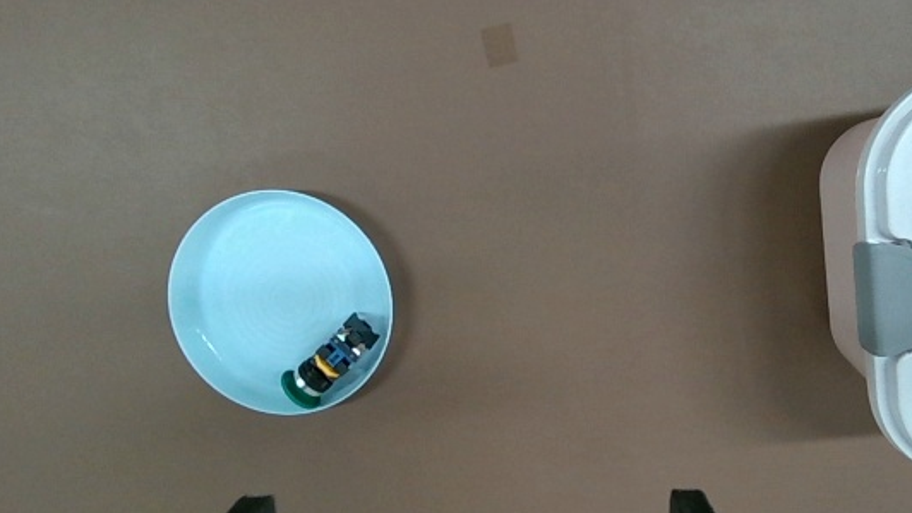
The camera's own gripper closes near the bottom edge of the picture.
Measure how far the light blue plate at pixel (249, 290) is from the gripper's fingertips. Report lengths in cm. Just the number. 43.8
